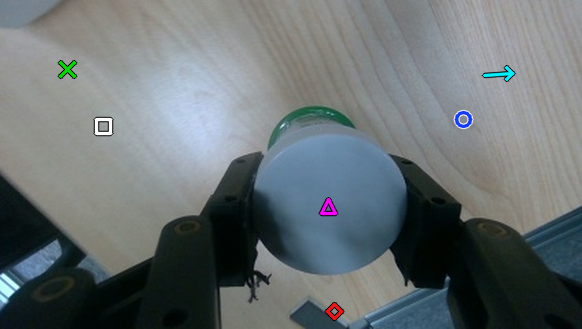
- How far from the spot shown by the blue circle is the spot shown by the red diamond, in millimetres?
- approx. 162 millimeters
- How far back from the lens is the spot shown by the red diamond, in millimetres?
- approx. 224 millimeters
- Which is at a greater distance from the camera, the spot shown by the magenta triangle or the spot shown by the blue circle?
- the spot shown by the blue circle
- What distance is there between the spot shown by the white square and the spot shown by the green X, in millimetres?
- approx. 34 millimeters
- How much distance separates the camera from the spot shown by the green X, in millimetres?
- approx. 159 millimeters
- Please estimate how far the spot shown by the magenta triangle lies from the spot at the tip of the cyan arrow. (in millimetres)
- approx. 166 millimeters
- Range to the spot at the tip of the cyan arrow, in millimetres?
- approx. 172 millimeters
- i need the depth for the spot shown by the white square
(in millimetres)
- approx. 170 millimeters
